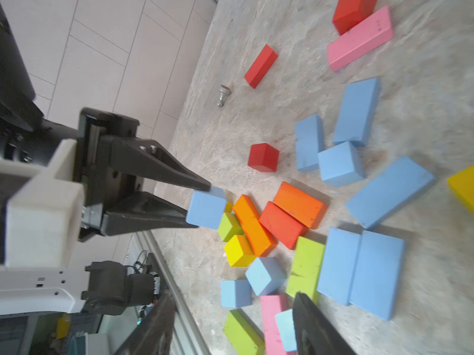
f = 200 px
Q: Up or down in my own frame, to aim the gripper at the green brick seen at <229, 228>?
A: down
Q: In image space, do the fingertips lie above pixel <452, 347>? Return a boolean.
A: True
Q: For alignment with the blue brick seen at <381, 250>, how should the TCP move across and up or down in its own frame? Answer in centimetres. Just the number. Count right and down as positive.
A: (12.1, 2.9)
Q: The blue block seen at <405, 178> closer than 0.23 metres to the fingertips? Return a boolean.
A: True
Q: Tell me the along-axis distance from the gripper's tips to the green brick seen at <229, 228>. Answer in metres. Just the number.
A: 0.174
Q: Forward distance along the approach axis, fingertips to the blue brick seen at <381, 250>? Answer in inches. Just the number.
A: 2.5
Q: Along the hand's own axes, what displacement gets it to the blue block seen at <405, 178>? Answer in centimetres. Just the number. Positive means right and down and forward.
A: (13.8, -2.2, 8.6)
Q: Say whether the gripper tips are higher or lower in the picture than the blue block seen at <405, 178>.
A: Lower
